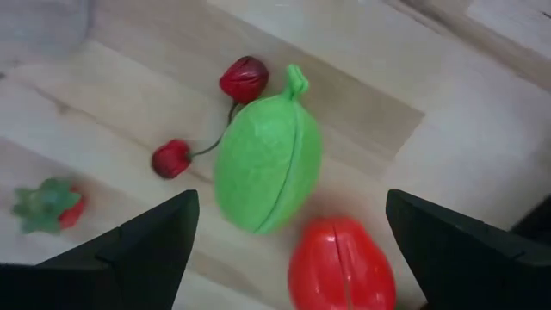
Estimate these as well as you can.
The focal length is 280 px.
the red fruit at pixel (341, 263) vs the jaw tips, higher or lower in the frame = lower
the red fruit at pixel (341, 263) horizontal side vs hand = right
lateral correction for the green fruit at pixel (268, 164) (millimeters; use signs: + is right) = -13
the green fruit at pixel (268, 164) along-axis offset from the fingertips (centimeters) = 1
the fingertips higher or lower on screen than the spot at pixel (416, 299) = higher
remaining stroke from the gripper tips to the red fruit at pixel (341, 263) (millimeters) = 17
